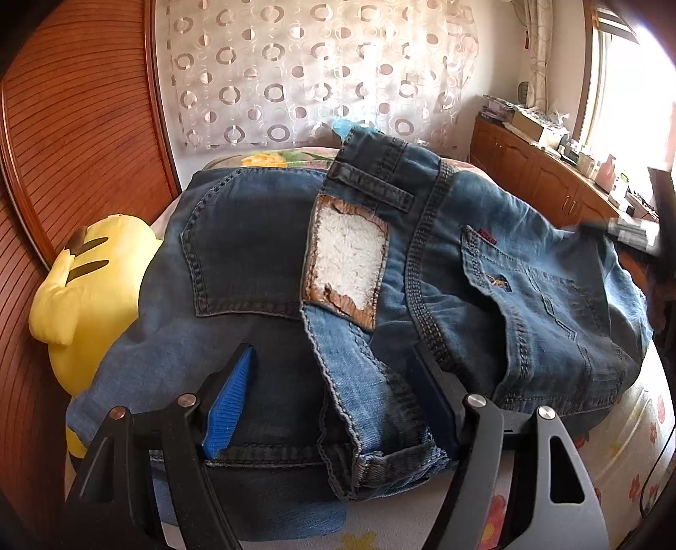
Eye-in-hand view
Tell me whether pixel (519, 408) is closer to the camera than pixel (472, 100).
Options: No | Yes

Yes

Work out how far pixel (413, 79) is from pixel (472, 100).
Options: 55 cm | 102 cm | 189 cm

55 cm

When you look at this picture and think about how far things are from the camera, which would you say is nearer, pixel (413, 79) or pixel (269, 372)?
Options: pixel (413, 79) | pixel (269, 372)

pixel (269, 372)

Depth to pixel (145, 353), please.
Options: 11 cm | 25 cm

11 cm

How far from the camera would you say pixel (508, 169) is?
Options: 217 cm | 320 cm | 147 cm

147 cm

Estimate depth: pixel (355, 83).
Options: 147 cm | 47 cm | 83 cm | 260 cm

147 cm

